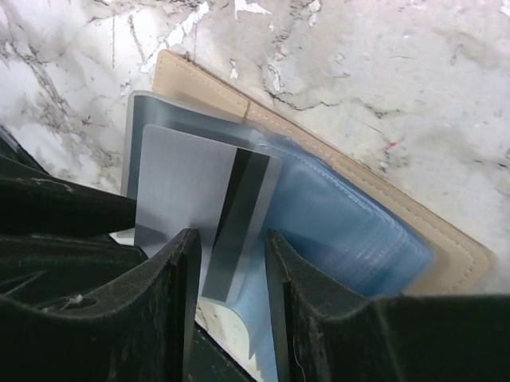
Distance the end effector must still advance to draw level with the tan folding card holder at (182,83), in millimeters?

71 mm

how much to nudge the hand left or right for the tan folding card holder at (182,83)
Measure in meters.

left: 0.026 m

